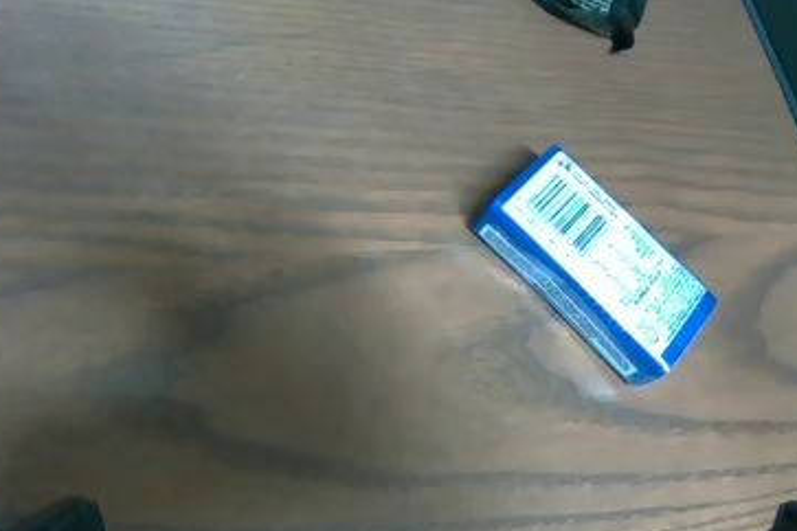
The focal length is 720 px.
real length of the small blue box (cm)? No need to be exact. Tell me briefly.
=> Looks like 8 centimeters.
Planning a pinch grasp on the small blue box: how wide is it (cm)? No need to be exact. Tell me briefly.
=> 4 centimeters
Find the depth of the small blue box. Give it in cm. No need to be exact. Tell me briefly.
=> Estimated at 22 centimeters.
